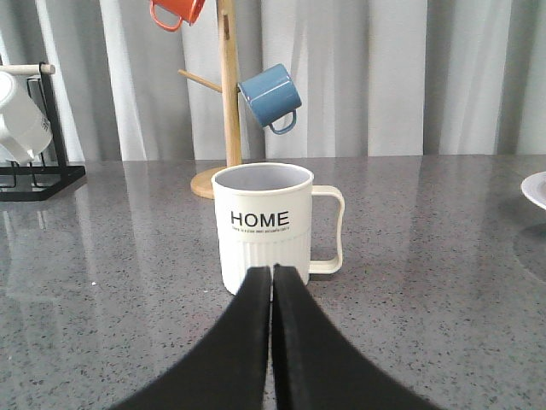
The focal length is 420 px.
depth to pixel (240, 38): 72.8 centimetres.
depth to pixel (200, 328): 31.7 centimetres.
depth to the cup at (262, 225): 31.5 centimetres.
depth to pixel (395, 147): 75.5 centimetres.
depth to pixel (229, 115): 59.1 centimetres.
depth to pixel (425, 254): 41.4 centimetres.
